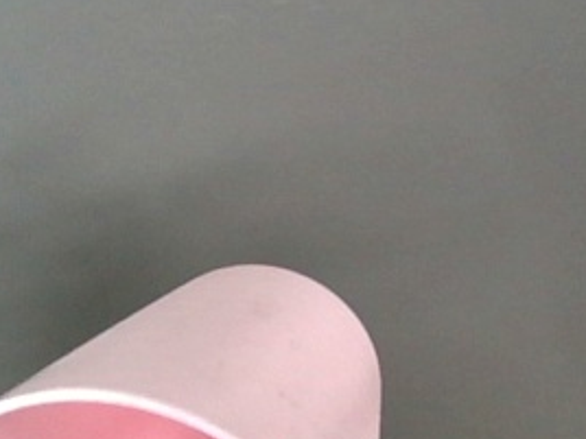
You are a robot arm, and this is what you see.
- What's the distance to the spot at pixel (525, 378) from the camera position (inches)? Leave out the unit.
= 24.8
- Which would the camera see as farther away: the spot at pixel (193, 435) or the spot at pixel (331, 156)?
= spot at pixel (331, 156)
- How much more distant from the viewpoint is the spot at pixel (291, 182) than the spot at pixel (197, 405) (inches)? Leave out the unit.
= 18.3
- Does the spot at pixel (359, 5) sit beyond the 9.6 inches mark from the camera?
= Yes
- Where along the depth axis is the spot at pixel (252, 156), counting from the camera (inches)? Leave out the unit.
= 23.7
